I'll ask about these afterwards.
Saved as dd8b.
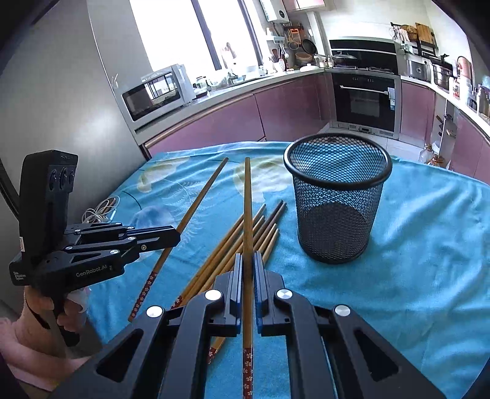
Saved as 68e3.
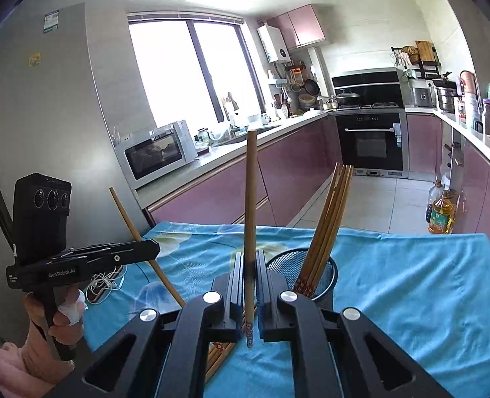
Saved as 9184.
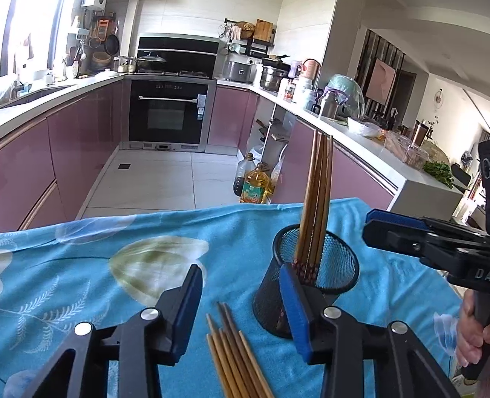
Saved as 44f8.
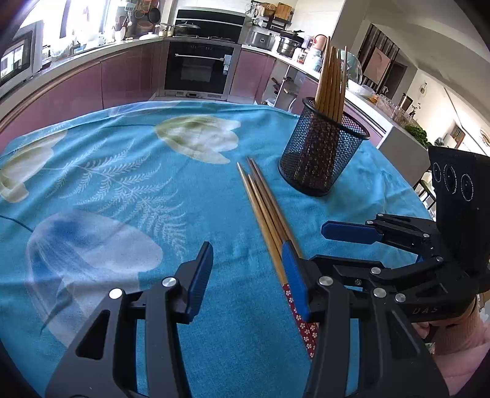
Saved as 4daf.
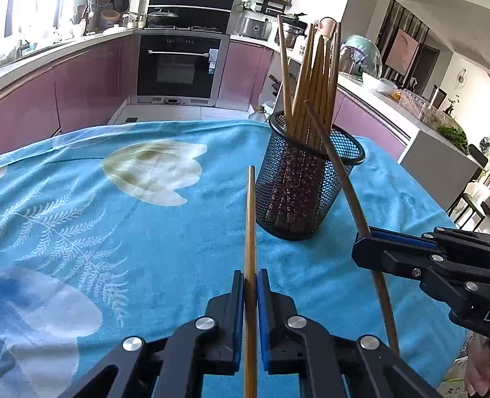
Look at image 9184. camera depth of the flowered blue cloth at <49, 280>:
19cm
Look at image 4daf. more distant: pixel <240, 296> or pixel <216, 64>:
pixel <216, 64>
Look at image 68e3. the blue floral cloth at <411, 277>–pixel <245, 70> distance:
251cm
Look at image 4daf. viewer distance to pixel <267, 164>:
21cm
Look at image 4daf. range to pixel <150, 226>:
20cm
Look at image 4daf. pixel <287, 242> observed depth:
22cm
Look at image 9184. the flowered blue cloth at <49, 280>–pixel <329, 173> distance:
35cm
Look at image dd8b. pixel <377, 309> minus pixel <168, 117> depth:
-57cm
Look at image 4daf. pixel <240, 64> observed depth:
203cm
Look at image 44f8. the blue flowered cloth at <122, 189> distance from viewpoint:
16cm
